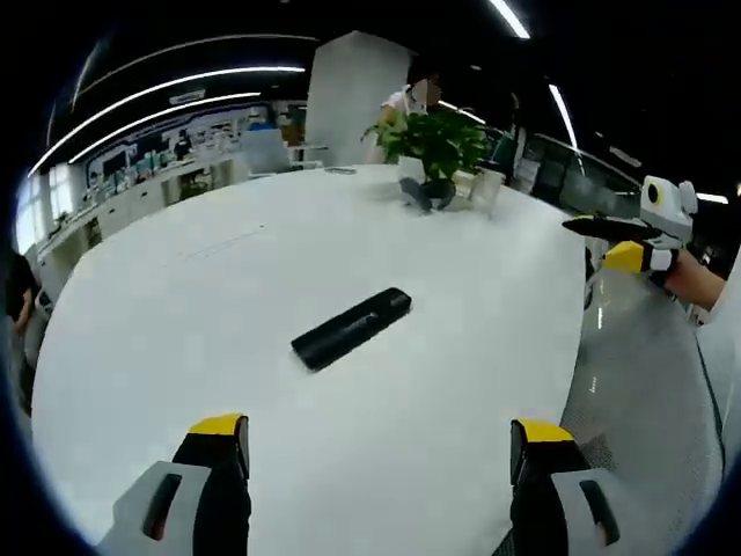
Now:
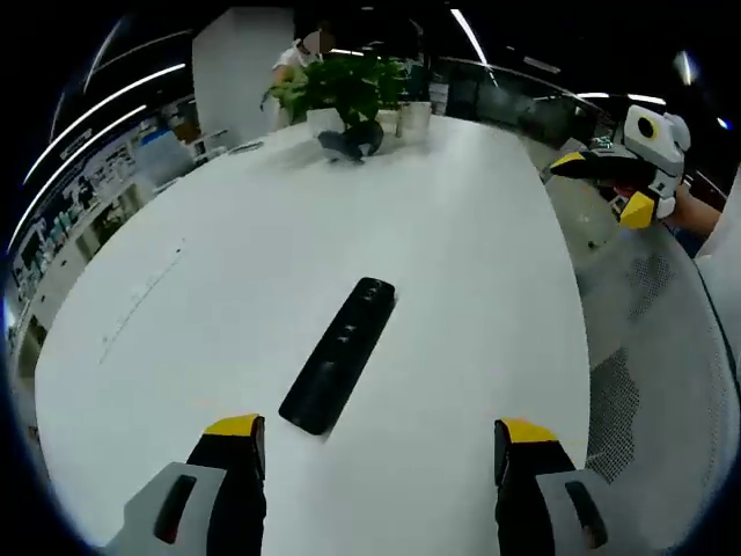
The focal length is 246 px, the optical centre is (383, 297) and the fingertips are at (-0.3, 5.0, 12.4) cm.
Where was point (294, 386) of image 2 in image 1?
[310, 332]
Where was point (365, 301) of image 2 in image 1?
[386, 302]
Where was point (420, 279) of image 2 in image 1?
[439, 302]
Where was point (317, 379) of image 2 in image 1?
[330, 336]
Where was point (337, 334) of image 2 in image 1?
[357, 313]
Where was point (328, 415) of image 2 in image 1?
[323, 361]
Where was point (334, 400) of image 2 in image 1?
[331, 354]
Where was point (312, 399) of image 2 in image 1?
[317, 345]
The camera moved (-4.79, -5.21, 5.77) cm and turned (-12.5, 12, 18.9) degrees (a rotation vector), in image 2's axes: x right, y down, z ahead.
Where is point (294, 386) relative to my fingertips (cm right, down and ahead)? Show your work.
In image 1: (310, 332)
Lens distortion: small
Corrected for the turn = (310, 332) rotated by (12.5, -12, -18.9) degrees = (260, 312)
Shift in y = 312 − 386 = -74 px
Pixels from centre = 312 − 297 = 15 px
Depth = (focal length × move down − pixels from centre × move ahead) / shift = (246 × (-5.21) − 15 × 5.77) / (-74) = (-1281.66 − 86.55) / (-74) = -1368.21 / (-74) = 18.5 cm
Right of the camera ≈ -7.3 cm
Down from the camera ≈ 7.4 cm
Offset = (right, down, depth) − fingertips = (-7.3, 7.4, 18.5) − (-0.3, 5.0, 12.4) = (-7.0, 2.4, 6.1) cm
Between the fingers? no
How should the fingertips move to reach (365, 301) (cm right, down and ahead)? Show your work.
In image 1: (386, 302)
Lens distortion: small
Corrected for the turn = (386, 302) rotated by (12.5, -12, -18.9) degrees = (327, 255)
Shift in y = 255 − 301 = -46 px
Pixels from centre = 255 − 297 = -42 px
Depth = (focal length × move down − pixels from centre × move ahead) / shift = (246 × (-5.21) − (-42) × 5.77) / (-46) = (-1281.66 − (-242.34)) / (-46) = -1039.32 / (-46) = 22.6 cm
Right of the camera = (x − centre x) × depth / focal length = (365 − 383) × 22.6 / 246 = -1.7 cm
Down from the camera = (y − centre y) × depth / focal length = (301 − 297) × 22.6 / 246 = 0.4 cm
Offset = (right, down, depth) − fingertips = (-1.7, 0.4, 22.6) − (-0.3, 5.0, 12.4) = (-1.4, -4.6, 10.2) cm
Between the fingers? no
